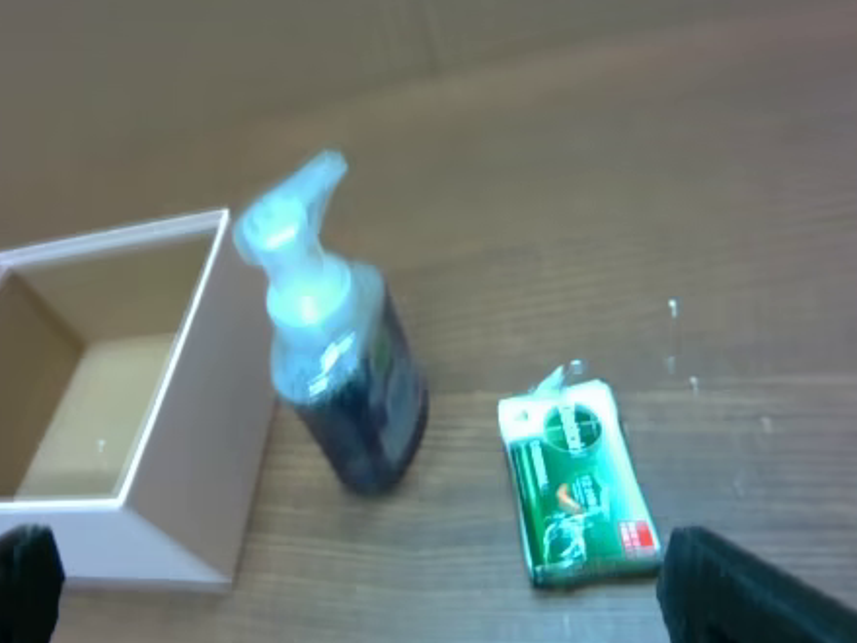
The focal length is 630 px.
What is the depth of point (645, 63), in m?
0.518
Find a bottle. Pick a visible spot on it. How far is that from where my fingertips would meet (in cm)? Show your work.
Where the fingertips would meet: at (349, 564), depth ≈ 9.5 cm
Bottle: at (341, 382), depth ≈ 27.9 cm
Forward = object depth − fingertip depth = 27.9 − 9.5 = 18.4 cm
Right of the fingertips ≈ -0.4 cm
Down from the fingertips ≈ -1.3 cm
Straight-line distance = √(forward² + right² + down²) = √(18.4² + (-0.4)² + (-1.3)²) = 18.5 cm
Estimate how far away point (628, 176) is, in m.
0.439
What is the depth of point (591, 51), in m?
0.557
